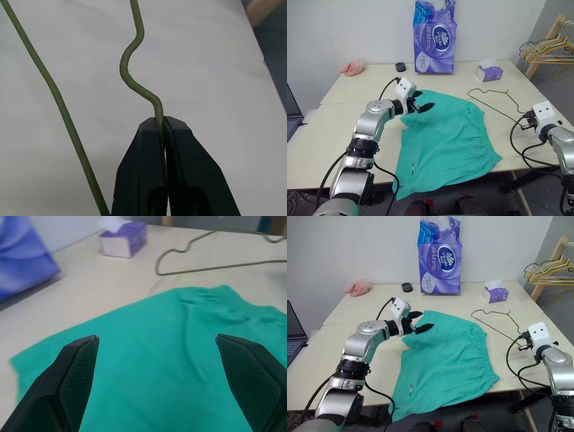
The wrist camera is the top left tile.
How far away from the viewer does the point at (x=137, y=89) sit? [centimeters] 9.7 cm.
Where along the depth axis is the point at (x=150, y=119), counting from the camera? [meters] 0.095 m.
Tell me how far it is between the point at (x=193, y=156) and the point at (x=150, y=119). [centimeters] 3.1 cm.
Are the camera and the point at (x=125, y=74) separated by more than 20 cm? Nope.
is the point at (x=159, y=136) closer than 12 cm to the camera Yep.
